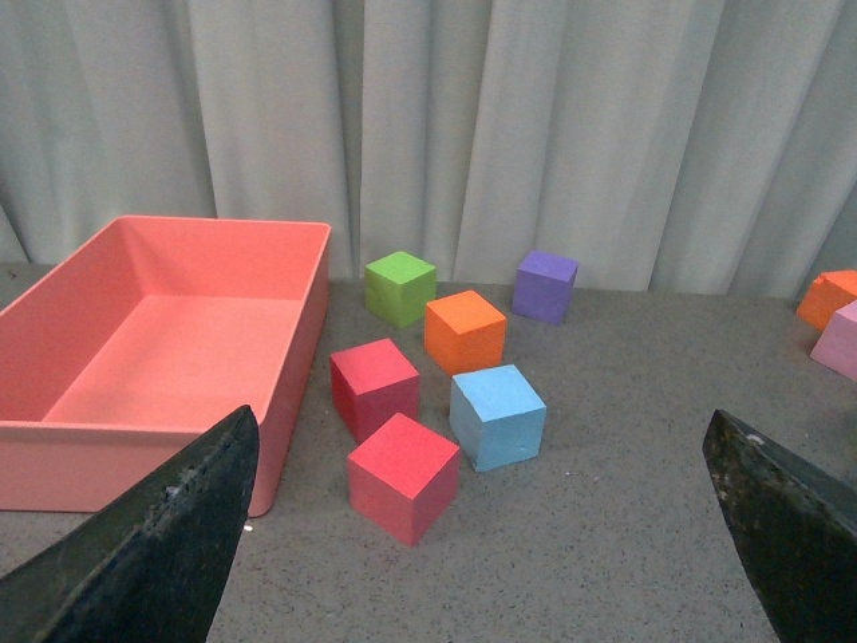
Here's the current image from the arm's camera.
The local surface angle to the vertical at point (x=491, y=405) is 90°.
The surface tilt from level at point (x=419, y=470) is 2°.
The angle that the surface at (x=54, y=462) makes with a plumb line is 6°.
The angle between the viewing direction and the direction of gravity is 58°.
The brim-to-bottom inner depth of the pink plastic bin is 9.8 centimetres.
